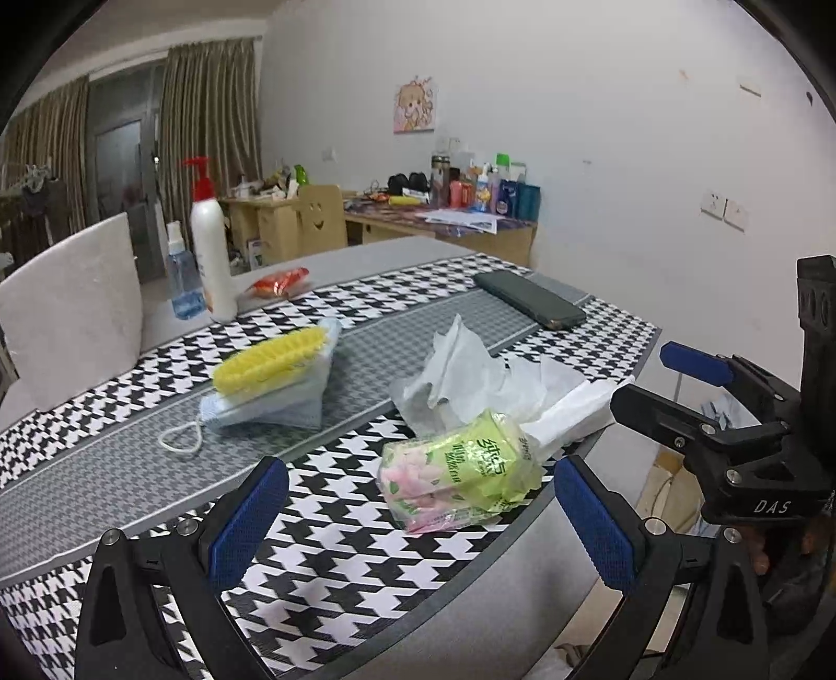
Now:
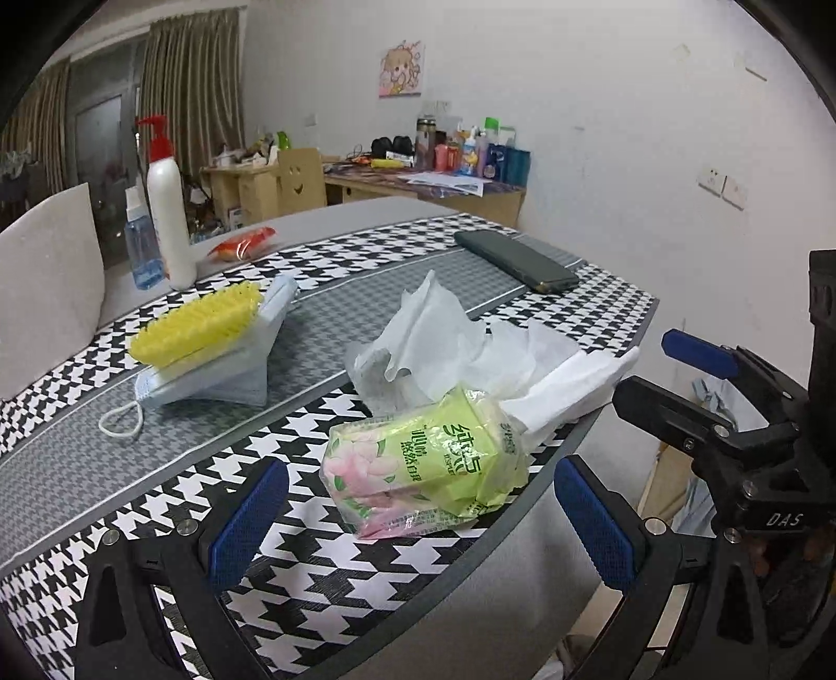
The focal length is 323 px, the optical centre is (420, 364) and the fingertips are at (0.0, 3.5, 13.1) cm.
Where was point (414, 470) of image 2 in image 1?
[455, 474]
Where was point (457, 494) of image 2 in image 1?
[487, 492]
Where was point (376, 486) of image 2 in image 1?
[424, 488]
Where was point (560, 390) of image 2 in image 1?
[568, 413]
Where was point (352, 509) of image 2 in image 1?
[403, 509]
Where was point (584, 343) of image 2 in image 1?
[589, 374]
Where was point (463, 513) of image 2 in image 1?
[491, 509]
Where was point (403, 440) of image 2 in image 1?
[446, 451]
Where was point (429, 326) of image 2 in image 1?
[460, 364]
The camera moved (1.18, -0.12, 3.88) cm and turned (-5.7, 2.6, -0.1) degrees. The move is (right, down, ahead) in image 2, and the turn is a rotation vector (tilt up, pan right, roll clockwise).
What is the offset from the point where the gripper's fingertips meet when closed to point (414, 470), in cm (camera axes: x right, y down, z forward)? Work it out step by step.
Match in image 1: (455, 474)
Lens distortion: small
Without the rotation = (455, 474) rotated by (5.7, -2.6, 0.1) degrees = (439, 439)
Disparity in y = 439 - 470 = -31 px
Pixels from centre = 439 - 364 = 75 px
Depth = (focal length · move down - pixels from centre · move ahead) / disparity = (323 · (-0.12) - 75 · 3.88) / (-31) = (-38.76 - 291) / (-31) = -329.76 / (-31) = 10.6 cm
Right of the camera = (x - centre x) · depth / focal length = (414 - 420) · 10.6 / 323 = -0.2 cm
Down from the camera = (y - centre y) · depth / focal length = (470 - 364) · 10.6 / 323 = 3.5 cm
From the fingertips = (right, down, depth) - fingertips = (-0.2, 3.5, 10.6) - (0.0, 3.5, 13.1) = (-0.2, 0.0, -2.5) cm
Is that point where the fingertips would close? yes
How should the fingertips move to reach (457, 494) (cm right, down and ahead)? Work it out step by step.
Match in image 1: (487, 492)
Lens distortion: too large to triangulate
Estimated depth ≈ 11.1 cm
Right of the camera ≈ 1.4 cm
Down from the camera ≈ 4.8 cm
From the fingertips = (right, down, depth) - fingertips = (1.4, 4.8, 11.1) - (0.0, 3.5, 13.1) = (1.4, 1.3, -2.0) cm
Is that point where the fingertips would close? yes
